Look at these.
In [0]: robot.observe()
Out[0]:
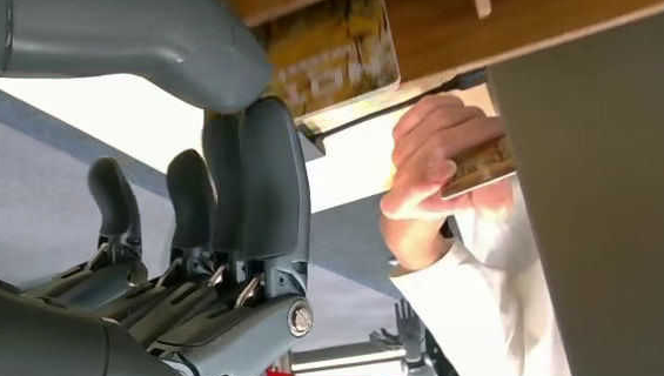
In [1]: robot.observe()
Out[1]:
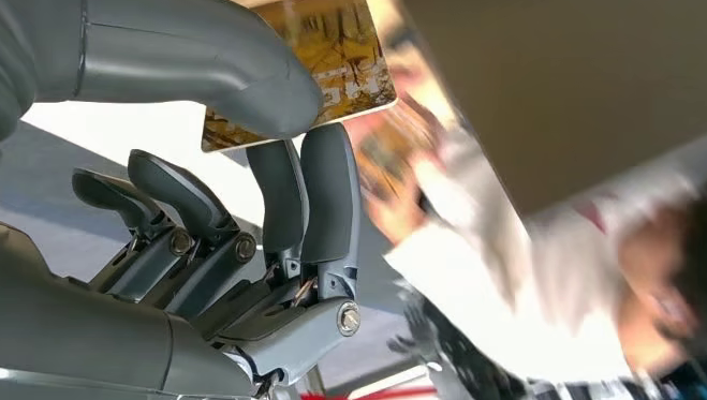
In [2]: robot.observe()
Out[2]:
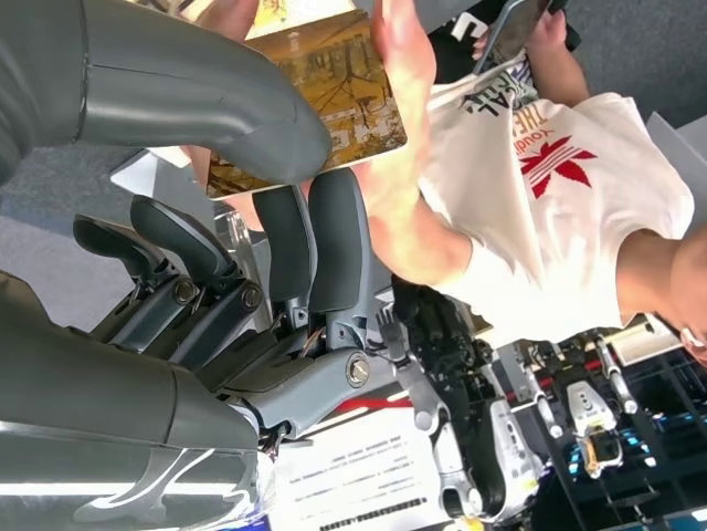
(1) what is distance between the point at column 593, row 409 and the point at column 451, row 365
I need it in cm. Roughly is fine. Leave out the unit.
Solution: 246
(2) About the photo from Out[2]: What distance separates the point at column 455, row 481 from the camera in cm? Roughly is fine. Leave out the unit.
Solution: 162
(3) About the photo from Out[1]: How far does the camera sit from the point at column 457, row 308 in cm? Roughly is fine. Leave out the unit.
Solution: 71
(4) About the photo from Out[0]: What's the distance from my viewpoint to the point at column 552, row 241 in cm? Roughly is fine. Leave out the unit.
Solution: 24
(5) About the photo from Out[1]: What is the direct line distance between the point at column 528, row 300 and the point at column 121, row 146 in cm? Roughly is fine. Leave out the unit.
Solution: 58
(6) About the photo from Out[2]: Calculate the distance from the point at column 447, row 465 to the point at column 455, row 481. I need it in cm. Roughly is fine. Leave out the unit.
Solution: 6
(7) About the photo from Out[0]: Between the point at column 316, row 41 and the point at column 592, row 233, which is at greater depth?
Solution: point at column 592, row 233
